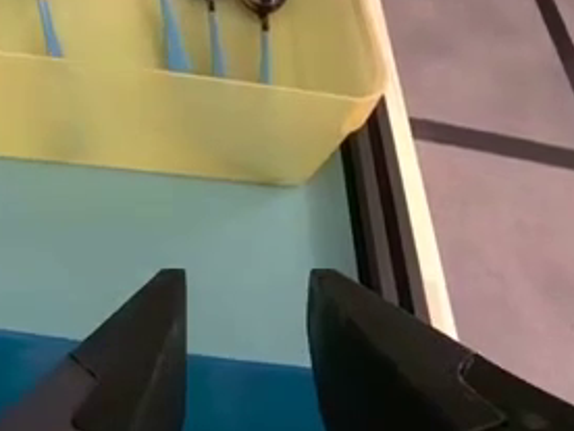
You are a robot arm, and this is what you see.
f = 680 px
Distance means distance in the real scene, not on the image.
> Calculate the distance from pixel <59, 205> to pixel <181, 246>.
0.054 m
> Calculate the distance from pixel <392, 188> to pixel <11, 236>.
0.169 m
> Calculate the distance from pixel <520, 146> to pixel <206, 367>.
1.657 m
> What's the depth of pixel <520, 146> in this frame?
1.724 m
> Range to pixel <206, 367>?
0.187 m
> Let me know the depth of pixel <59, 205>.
0.274 m
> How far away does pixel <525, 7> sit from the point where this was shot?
2.124 m
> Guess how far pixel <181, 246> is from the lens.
0.281 m
